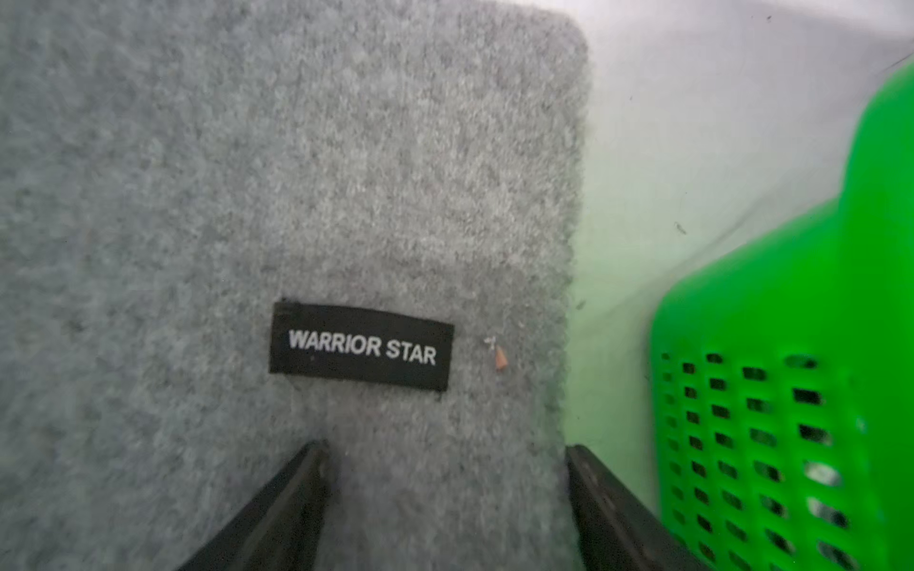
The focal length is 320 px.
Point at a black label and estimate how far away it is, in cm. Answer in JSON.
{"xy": [334, 341], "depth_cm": 9.8}
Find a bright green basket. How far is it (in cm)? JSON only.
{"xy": [782, 336], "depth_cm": 7.4}
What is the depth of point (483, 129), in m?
0.112
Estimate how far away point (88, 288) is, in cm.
9.3
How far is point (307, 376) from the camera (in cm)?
10.0
